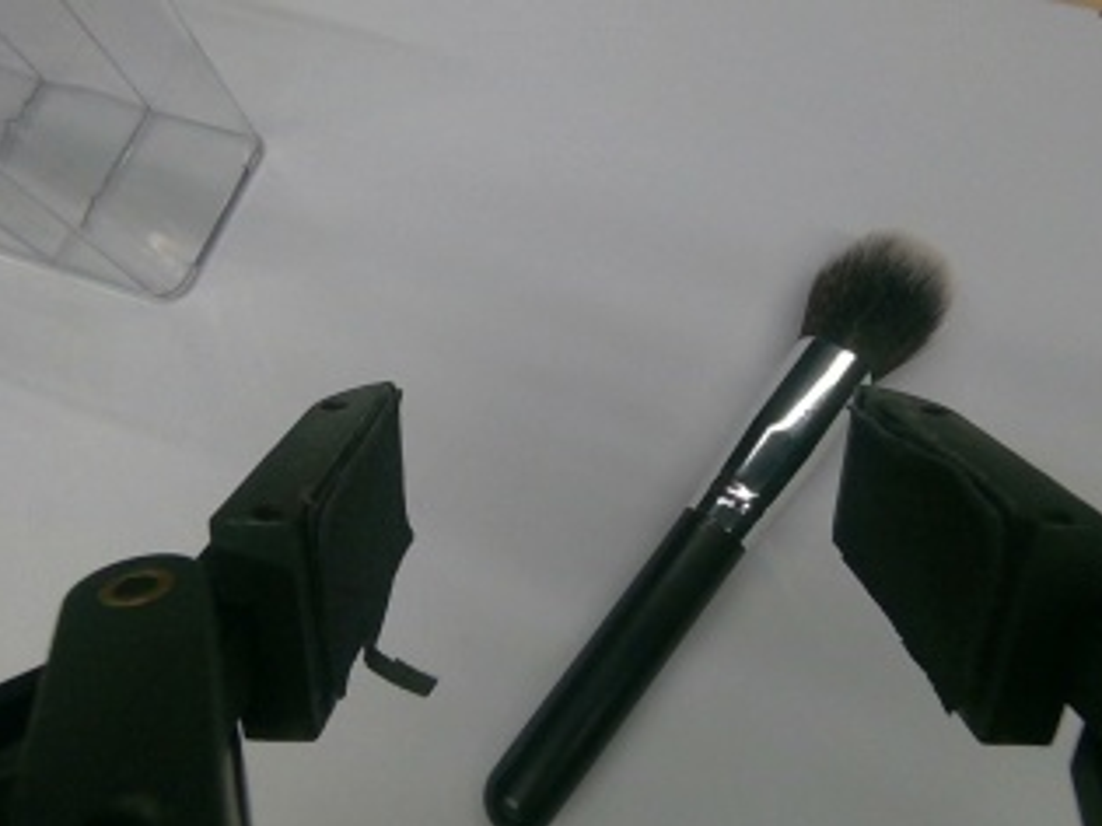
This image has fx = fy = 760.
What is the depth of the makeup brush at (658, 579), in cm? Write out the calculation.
Actual span ≈ 15.9 cm
Edge pixels: (488, 798), (919, 247)
Apparent span = sqrt((919 - 488)^2 + (798 - 247)^2) = 700 px
Depth = focal length * actual span / apparent span = 760 * 15.9 / 700 = 17.3 cm
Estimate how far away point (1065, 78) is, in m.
0.215
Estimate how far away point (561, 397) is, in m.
0.198
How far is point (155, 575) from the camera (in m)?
0.071
